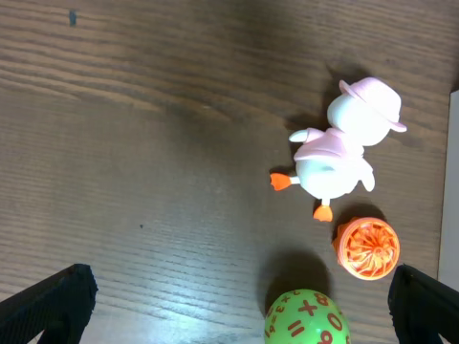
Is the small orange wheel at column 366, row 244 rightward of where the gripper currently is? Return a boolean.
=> true
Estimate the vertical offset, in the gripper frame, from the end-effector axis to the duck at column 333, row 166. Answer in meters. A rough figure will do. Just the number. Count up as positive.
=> -0.03
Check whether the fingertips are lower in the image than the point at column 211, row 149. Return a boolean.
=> true
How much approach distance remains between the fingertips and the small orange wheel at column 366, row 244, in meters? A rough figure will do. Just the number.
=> 0.13
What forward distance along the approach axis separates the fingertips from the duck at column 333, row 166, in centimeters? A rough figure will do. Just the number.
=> 14
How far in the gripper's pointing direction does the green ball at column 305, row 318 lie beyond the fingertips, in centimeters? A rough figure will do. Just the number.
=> 8
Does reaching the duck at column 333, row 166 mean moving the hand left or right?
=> right
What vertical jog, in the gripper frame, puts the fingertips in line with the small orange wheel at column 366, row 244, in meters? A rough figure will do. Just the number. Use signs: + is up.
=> -0.09
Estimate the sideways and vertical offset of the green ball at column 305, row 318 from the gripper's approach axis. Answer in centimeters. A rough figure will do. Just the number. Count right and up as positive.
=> (+5, -12)
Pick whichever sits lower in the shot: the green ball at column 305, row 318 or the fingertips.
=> the green ball at column 305, row 318
